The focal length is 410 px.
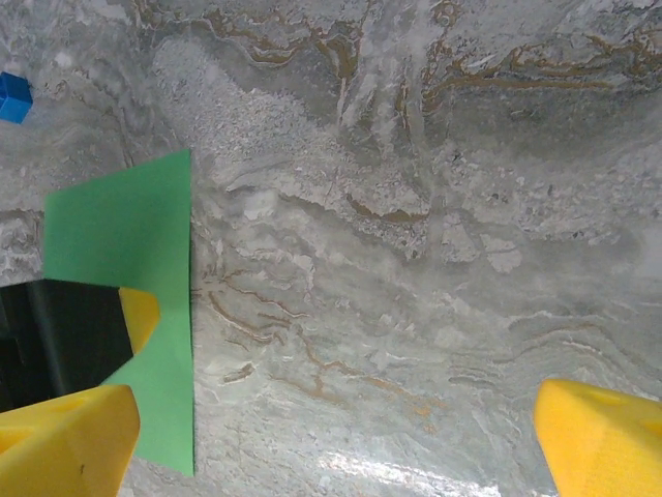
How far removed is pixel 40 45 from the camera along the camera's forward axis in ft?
1.229

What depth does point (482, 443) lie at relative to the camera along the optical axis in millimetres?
151

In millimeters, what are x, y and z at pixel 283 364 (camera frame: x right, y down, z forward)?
(-24, 58, 204)

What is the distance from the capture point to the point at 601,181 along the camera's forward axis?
0.135 metres

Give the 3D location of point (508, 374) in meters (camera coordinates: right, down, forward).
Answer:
(0.065, 0.046, 0.148)

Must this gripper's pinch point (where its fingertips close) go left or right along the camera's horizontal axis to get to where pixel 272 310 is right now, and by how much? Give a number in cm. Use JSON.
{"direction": "left", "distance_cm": 3.2}

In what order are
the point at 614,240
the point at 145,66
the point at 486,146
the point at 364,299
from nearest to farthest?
the point at 614,240, the point at 486,146, the point at 364,299, the point at 145,66

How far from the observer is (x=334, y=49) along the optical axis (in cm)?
19.7

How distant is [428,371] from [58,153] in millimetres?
355

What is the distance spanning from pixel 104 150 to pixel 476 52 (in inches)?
10.74

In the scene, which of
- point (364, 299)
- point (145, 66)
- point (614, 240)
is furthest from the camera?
point (145, 66)

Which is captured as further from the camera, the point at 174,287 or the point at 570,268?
the point at 174,287

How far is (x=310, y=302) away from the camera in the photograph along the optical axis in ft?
0.645

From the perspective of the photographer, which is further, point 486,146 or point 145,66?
point 145,66

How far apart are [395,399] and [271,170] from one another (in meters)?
0.128

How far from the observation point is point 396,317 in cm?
17.3

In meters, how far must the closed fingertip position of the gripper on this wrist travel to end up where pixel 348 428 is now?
0.100

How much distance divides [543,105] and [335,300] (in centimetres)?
11.6

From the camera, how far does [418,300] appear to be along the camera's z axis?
0.550ft

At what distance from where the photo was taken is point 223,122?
236 millimetres

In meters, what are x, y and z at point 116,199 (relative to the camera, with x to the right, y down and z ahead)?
(-0.158, -0.036, 0.293)

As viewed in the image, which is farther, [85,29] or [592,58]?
[85,29]

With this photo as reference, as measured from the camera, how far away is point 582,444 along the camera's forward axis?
0.255 feet

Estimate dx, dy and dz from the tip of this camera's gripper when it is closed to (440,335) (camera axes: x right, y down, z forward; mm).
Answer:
(42, 0, 69)

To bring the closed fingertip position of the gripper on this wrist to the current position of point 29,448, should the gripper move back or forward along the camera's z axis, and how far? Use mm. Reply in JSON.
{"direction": "back", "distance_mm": 29}

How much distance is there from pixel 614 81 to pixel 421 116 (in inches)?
2.67

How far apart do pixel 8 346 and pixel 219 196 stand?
0.397 feet
